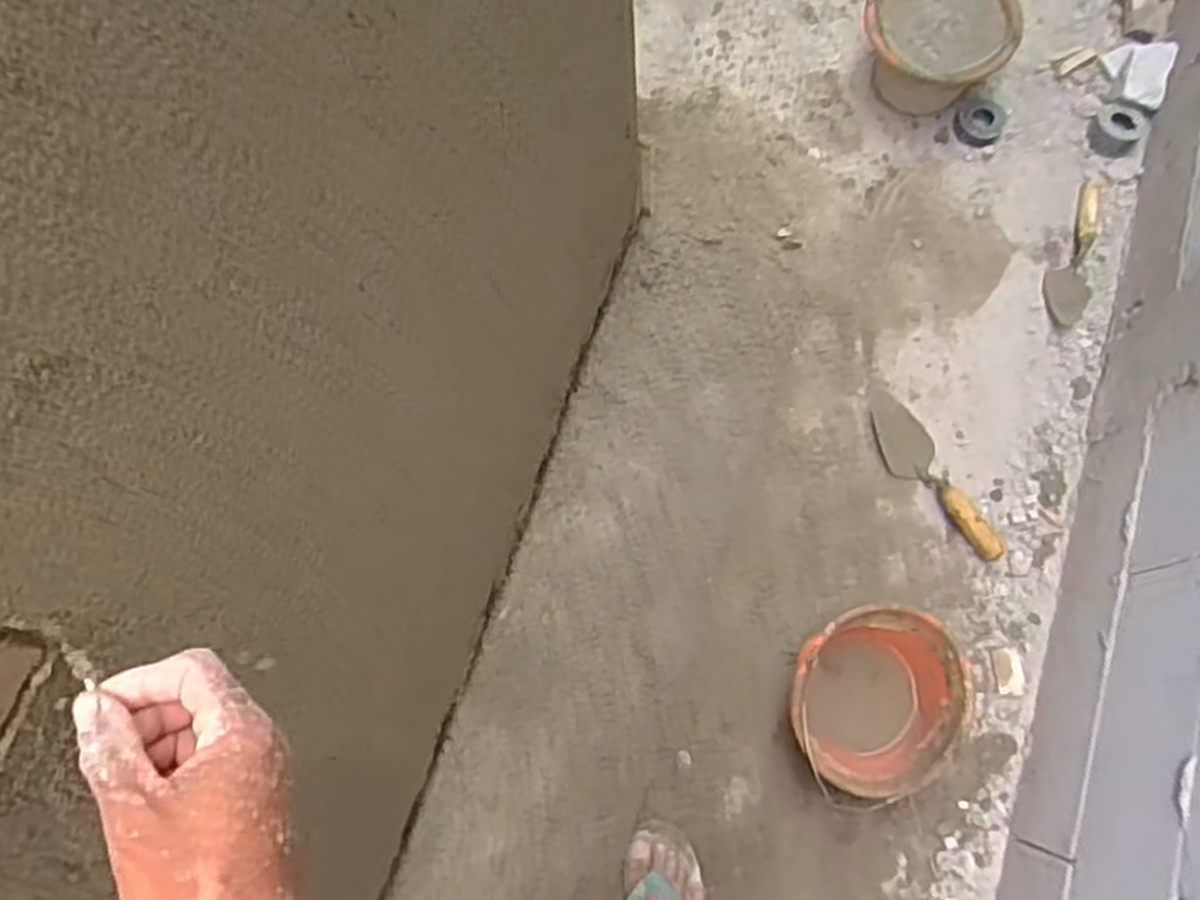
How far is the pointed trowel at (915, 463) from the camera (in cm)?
135.7
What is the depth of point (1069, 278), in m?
1.435
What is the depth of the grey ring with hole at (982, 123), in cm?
155.3
